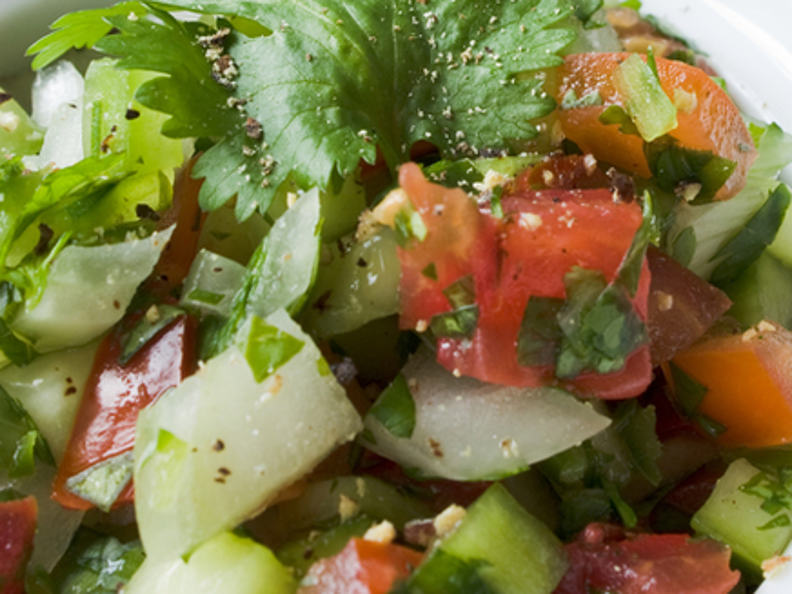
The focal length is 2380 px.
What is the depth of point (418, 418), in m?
0.195
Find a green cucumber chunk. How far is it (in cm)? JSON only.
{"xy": [471, 591], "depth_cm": 18.6}
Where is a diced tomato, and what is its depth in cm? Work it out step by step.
Position in the image: (544, 273)
Edge pixels: (500, 384), (600, 191)
Size in the image = sqrt((600 - 500)^2 + (384 - 191)^2) = 217 px
Real size ≈ 1.8 cm
Distance = focal length * real size / size in the image = 2380 * 1.8 / 217 = 19.7 cm
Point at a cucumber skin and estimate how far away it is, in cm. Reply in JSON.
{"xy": [749, 511], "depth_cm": 20.0}
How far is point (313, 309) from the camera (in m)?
0.200
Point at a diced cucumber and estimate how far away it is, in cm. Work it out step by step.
Position in the image: (480, 424)
Edge pixels: (366, 424), (605, 425)
Size in the image = sqrt((605 - 366)^2 + (425 - 424)^2) = 239 px
Real size ≈ 2.0 cm
Distance = focal length * real size / size in the image = 2380 * 2.0 / 239 = 19.9 cm
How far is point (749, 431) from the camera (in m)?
0.204
